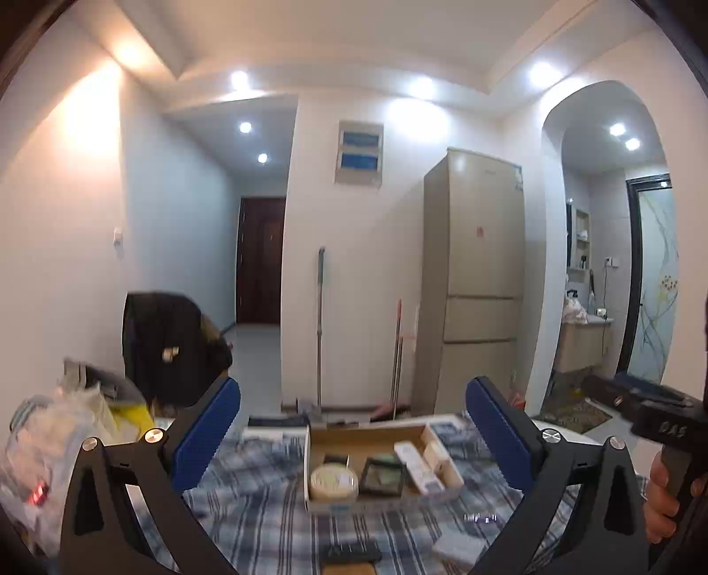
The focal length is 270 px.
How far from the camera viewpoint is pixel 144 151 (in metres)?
1.464

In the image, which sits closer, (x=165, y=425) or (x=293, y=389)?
(x=165, y=425)

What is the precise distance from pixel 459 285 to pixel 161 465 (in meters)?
1.455

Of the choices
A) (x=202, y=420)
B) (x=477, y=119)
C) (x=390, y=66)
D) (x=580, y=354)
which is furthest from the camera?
(x=477, y=119)

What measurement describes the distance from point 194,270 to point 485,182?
3.005 metres

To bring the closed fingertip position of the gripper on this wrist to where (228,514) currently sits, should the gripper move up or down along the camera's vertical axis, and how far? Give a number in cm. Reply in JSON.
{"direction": "down", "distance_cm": 26.0}

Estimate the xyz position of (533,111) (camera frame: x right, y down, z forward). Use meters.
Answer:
(1.337, -1.389, 1.320)

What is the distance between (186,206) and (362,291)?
217.0cm

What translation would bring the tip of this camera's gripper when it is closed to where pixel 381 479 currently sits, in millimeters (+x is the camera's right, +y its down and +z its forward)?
(47, 267, 249)

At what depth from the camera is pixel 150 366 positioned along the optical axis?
1.160 meters

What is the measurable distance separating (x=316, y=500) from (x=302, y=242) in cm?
161.7

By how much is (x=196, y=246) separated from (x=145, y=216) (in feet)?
3.588

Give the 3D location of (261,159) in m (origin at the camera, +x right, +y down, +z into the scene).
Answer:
(-1.233, -1.864, 3.155)

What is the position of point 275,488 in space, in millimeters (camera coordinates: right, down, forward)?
(-123, 297, 336)

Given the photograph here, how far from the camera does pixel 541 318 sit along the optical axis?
4.958ft

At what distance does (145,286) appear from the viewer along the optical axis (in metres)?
1.804

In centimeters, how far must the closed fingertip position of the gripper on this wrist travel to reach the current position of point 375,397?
190.7

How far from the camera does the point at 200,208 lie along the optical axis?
2.755 m

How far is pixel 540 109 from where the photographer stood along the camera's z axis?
4.050ft

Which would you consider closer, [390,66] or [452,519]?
[452,519]

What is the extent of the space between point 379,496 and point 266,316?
169.45 inches

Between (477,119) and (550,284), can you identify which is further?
(477,119)

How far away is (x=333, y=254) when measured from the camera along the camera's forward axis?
177.7cm

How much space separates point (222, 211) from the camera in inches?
136.92

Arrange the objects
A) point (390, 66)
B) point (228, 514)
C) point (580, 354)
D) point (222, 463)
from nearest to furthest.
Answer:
point (228, 514)
point (222, 463)
point (390, 66)
point (580, 354)

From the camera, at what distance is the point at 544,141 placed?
1351mm

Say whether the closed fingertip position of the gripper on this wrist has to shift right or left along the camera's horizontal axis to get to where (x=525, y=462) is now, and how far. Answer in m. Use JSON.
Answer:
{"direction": "right", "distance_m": 0.052}
